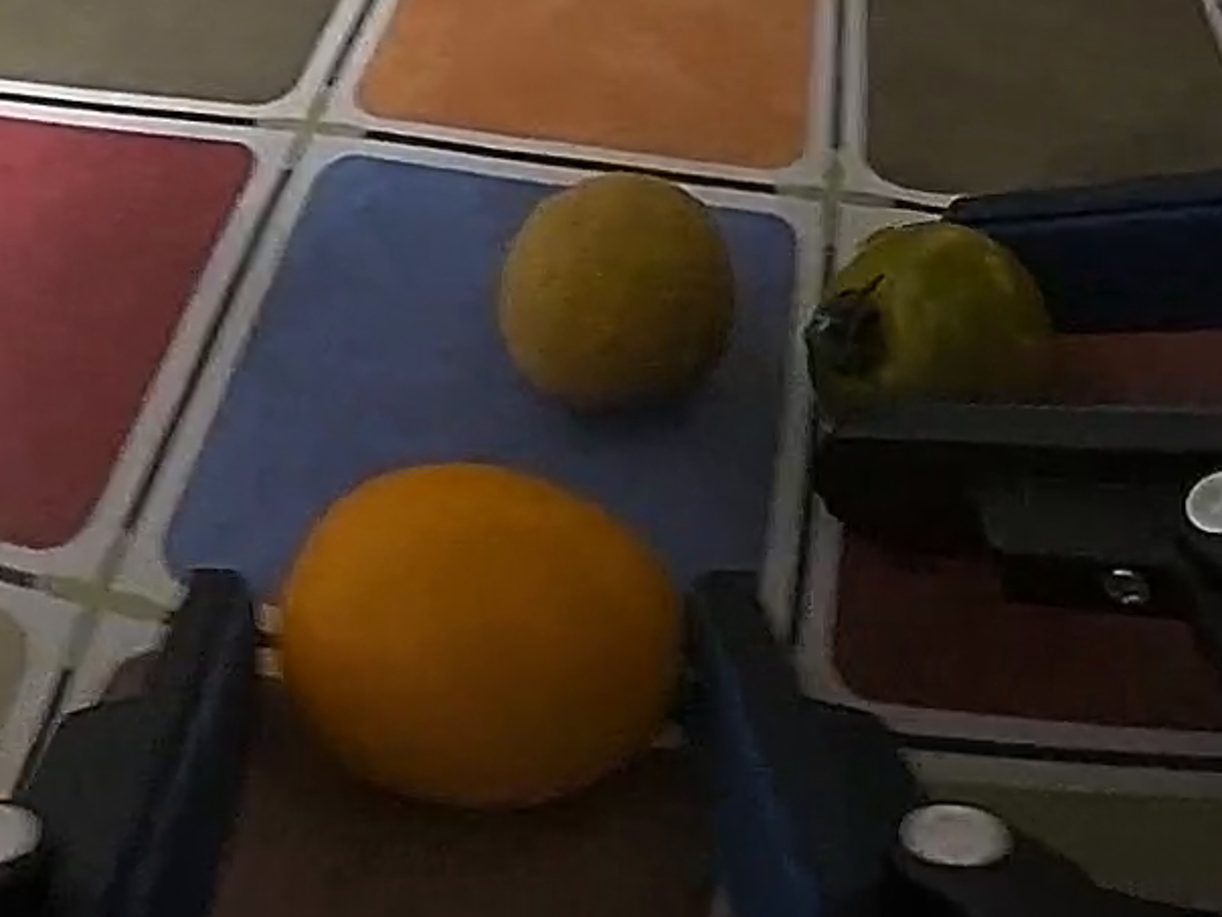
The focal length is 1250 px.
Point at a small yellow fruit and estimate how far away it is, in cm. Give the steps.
Pixel: (609, 304)
Opposite edges: (498, 292), (733, 292)
Size in the image = 733 − 498 = 235 px
Physical size ≈ 2.6 cm
Depth = focal length × physical size ÷ size in the image = 1250 × 2.6 ÷ 235 = 13.8 cm
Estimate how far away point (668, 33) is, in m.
0.192
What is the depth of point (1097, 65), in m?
0.186
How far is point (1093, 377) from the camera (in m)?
0.148
